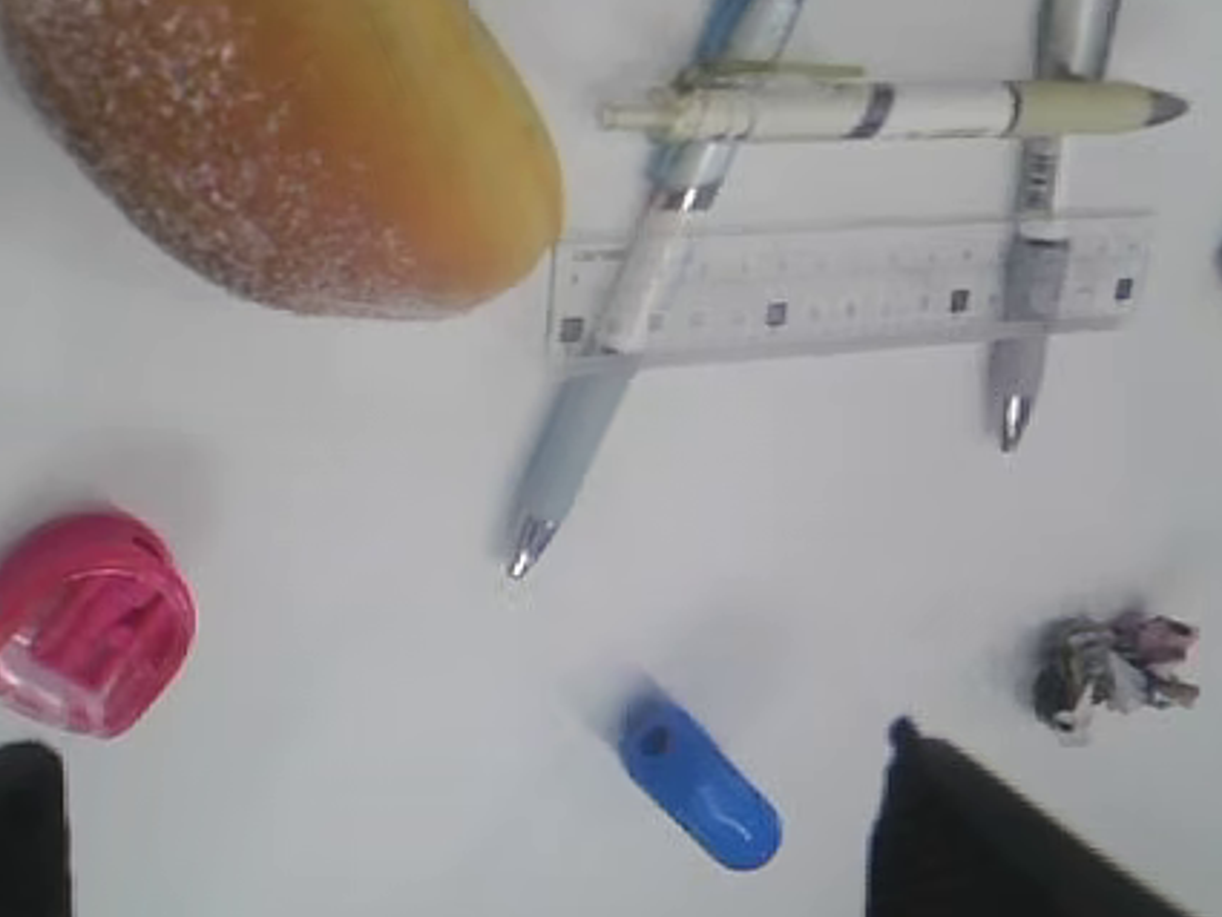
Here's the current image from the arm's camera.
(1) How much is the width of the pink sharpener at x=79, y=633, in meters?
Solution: The pink sharpener at x=79, y=633: about 0.038 m.
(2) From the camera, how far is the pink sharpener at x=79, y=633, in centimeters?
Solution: Roughly 26.1 cm.
